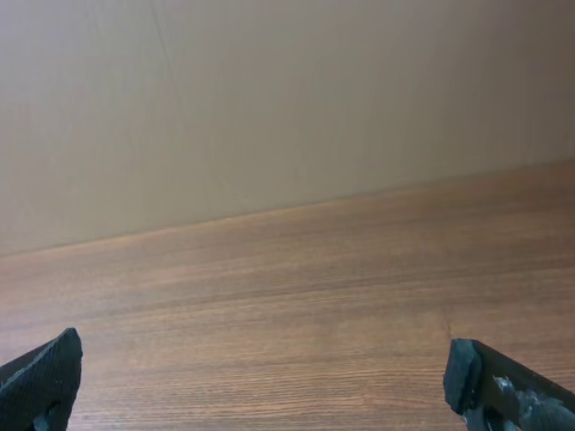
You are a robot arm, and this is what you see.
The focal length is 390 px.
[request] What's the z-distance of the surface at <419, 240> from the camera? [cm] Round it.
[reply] 47cm
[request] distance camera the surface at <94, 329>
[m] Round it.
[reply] 0.44m
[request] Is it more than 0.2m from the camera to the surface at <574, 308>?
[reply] yes
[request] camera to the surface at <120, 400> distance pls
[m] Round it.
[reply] 0.34m
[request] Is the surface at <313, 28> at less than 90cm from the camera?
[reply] yes
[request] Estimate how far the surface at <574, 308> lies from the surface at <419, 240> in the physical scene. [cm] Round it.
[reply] 17cm
